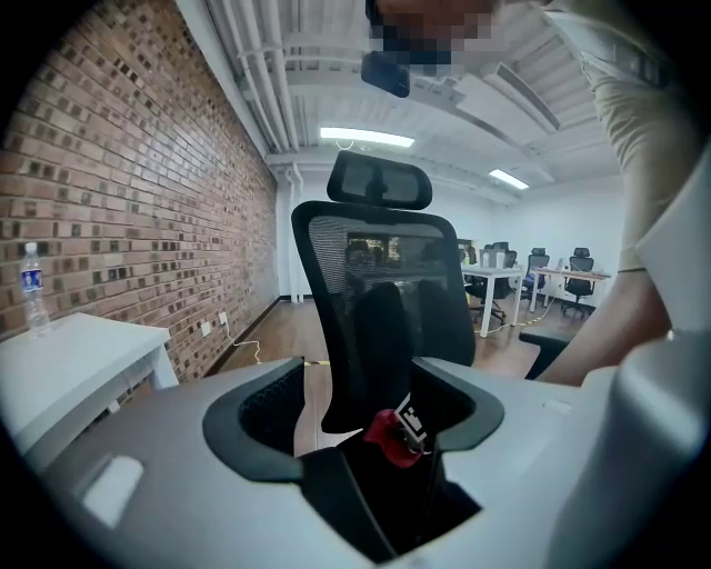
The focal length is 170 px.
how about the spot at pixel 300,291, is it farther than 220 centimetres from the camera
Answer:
yes
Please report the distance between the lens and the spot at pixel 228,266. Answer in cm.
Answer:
It's about 131.9 centimetres away.
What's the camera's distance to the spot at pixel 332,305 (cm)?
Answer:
Maybe 33.1 centimetres.
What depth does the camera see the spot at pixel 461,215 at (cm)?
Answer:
Approximately 349.2 centimetres.
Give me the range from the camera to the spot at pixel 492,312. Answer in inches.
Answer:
Roughly 72.8 inches from the viewpoint.
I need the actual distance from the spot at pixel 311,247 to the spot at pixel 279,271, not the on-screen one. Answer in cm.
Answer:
Looks like 288.5 centimetres.
